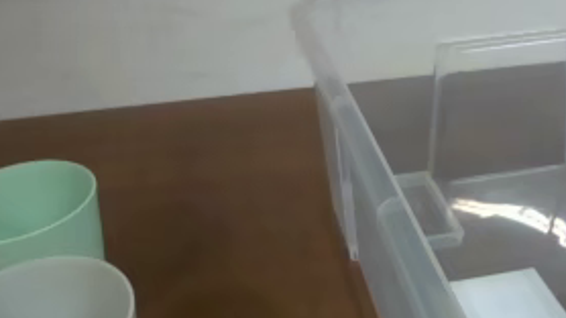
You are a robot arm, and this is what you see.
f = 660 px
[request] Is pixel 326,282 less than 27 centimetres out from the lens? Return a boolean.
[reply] false
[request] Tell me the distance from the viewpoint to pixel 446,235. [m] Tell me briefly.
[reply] Pixel 446,235 appears at a camera distance of 0.401 metres.
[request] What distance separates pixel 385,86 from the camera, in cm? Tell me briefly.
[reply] The depth of pixel 385,86 is 43.0 centimetres.
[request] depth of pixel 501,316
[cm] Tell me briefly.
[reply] Pixel 501,316 lies at roughly 34.0 centimetres from the camera.
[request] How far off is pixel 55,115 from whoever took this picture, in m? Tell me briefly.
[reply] In this image, the depth of pixel 55,115 is roughly 0.629 metres.
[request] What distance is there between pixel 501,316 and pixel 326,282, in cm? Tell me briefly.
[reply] A straight line from pixel 501,316 to pixel 326,282 would be 10.0 centimetres long.
